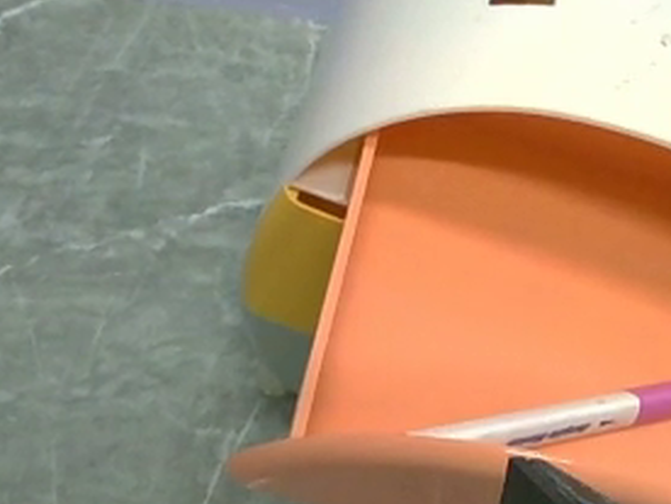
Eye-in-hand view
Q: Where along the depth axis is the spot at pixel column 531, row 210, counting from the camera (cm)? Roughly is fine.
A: Relative to the camera, the spot at pixel column 531, row 210 sits at a depth of 37 cm.
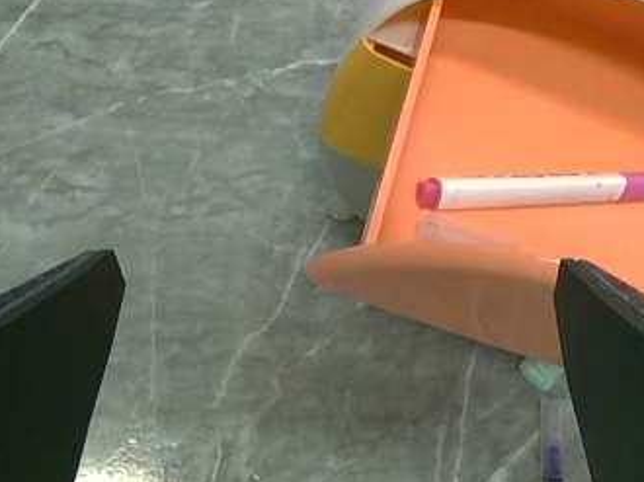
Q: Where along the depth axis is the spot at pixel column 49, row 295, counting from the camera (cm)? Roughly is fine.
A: Relative to the camera, the spot at pixel column 49, row 295 sits at a depth of 12 cm.
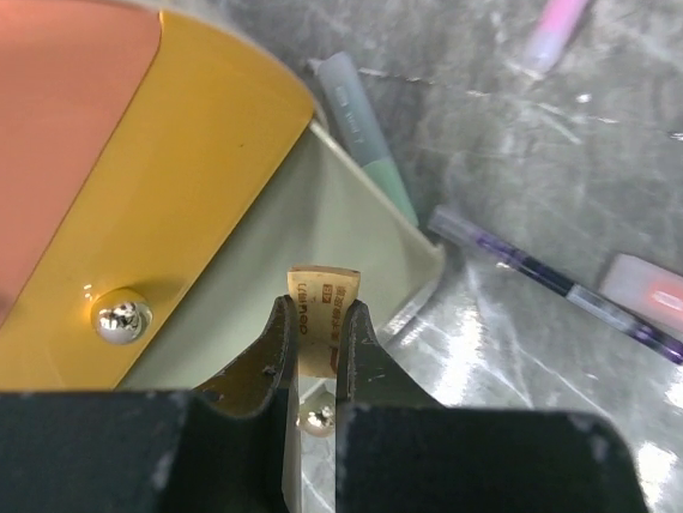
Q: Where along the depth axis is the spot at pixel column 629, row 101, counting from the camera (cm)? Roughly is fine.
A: Relative to the camera, the spot at pixel column 629, row 101 sits at a depth of 23 cm.
